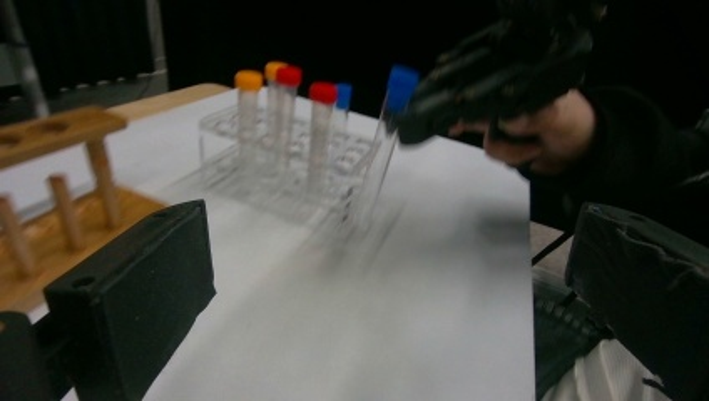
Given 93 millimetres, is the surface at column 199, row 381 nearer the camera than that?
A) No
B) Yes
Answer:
A) No
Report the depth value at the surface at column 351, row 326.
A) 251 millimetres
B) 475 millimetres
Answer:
A) 251 millimetres
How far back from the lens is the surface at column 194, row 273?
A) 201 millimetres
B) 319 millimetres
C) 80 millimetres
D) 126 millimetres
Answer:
C) 80 millimetres
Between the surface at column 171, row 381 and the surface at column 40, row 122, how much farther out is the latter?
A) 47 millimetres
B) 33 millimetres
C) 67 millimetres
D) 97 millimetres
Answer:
A) 47 millimetres
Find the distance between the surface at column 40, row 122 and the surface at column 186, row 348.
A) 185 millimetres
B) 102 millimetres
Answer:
A) 185 millimetres
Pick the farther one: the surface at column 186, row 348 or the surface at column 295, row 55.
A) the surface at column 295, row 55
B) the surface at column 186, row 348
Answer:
A) the surface at column 295, row 55
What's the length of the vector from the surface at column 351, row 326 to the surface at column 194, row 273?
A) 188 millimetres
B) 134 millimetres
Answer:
A) 188 millimetres
